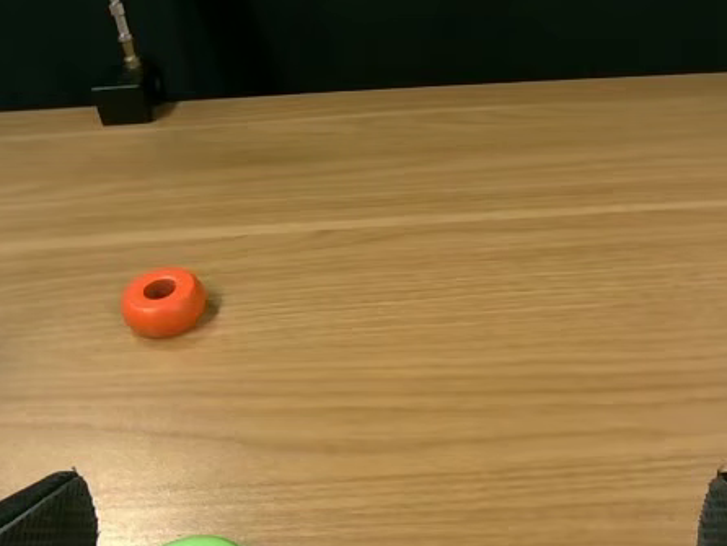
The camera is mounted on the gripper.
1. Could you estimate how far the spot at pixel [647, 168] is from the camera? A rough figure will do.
The depth is 45 cm.
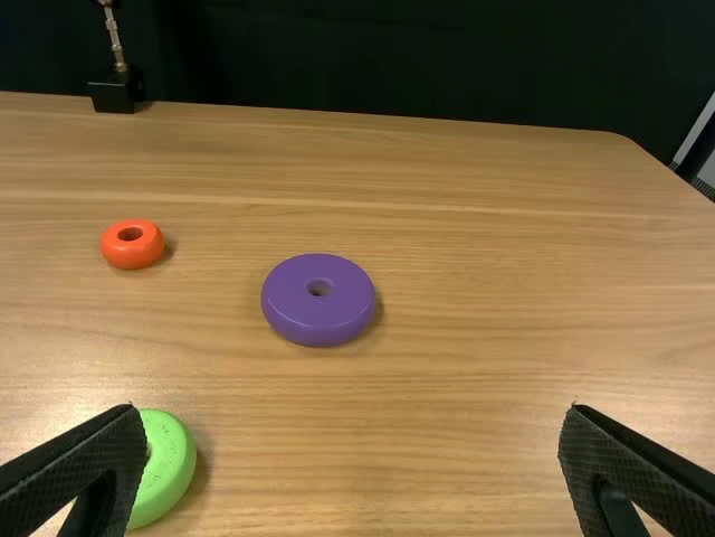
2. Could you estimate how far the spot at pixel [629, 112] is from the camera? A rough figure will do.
The depth is 69 cm.
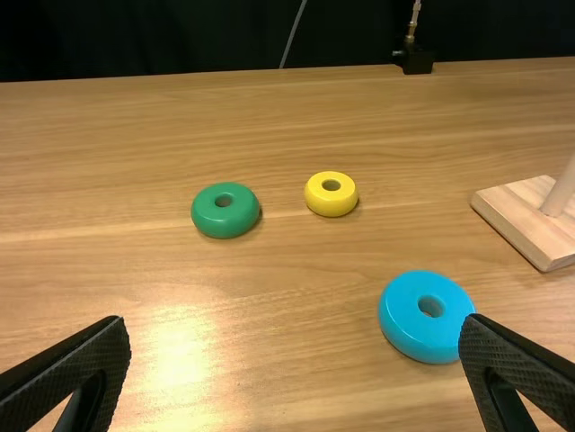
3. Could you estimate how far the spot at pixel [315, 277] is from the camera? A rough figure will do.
The depth is 26 cm.
